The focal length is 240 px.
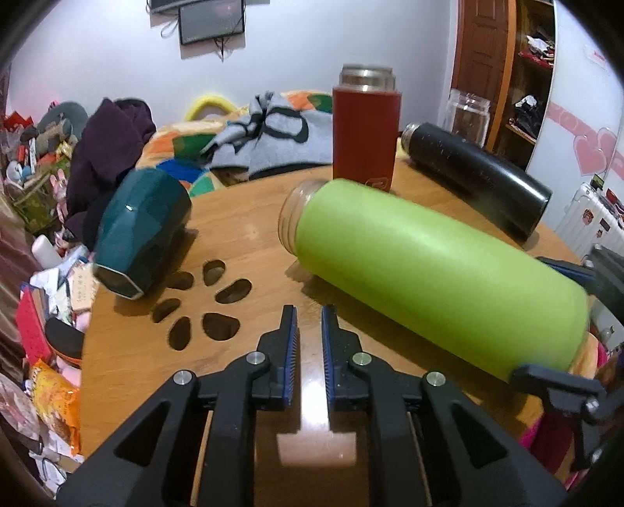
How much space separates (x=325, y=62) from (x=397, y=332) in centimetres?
186.9

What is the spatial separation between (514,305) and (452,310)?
0.030 m

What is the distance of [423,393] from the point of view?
61mm

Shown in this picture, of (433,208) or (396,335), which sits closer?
(396,335)

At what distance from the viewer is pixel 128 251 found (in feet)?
0.403

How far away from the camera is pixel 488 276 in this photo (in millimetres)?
83

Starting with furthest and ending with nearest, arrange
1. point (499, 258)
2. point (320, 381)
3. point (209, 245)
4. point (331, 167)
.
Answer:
point (331, 167) > point (209, 245) > point (320, 381) > point (499, 258)

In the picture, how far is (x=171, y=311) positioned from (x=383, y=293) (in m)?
0.138

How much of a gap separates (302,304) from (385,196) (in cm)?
8.2

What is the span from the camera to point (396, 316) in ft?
0.365

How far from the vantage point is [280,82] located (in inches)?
53.78

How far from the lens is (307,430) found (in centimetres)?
9.3

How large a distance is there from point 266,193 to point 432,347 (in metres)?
0.212

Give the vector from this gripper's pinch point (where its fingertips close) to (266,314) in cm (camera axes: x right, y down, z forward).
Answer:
(-2.8, 0.4, 1.2)

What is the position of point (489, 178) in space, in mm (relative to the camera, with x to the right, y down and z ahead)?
(186, -77, 193)

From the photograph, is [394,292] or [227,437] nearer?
[227,437]

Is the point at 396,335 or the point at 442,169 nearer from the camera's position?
the point at 396,335

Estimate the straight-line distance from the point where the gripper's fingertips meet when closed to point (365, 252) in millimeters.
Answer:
47

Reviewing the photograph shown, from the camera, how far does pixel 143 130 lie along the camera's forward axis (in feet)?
2.040

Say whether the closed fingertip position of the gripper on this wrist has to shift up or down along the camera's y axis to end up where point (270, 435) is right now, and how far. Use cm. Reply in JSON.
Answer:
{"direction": "down", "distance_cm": 5.5}

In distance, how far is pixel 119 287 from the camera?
0.423 ft

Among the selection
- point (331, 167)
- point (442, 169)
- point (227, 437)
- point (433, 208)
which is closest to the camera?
point (227, 437)

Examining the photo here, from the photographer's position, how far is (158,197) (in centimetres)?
15.1

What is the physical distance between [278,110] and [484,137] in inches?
16.90

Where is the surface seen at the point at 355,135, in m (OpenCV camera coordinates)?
(0.036, -0.097, 0.182)

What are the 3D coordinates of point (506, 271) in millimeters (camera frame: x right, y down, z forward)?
(87, 9, 81)

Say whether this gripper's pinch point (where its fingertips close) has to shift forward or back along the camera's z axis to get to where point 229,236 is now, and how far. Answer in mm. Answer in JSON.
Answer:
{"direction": "forward", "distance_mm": 68}
